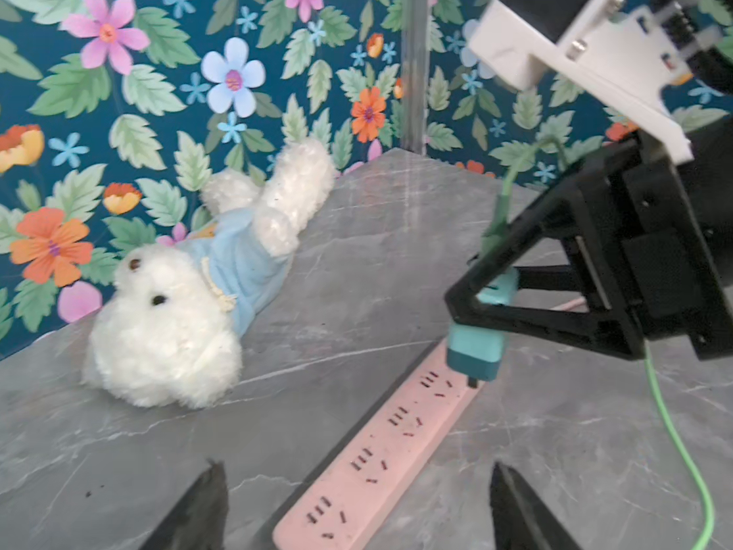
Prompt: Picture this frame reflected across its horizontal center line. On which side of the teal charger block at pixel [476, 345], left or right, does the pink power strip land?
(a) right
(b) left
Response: (b) left

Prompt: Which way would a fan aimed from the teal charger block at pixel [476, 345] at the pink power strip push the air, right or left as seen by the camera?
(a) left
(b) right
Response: (a) left

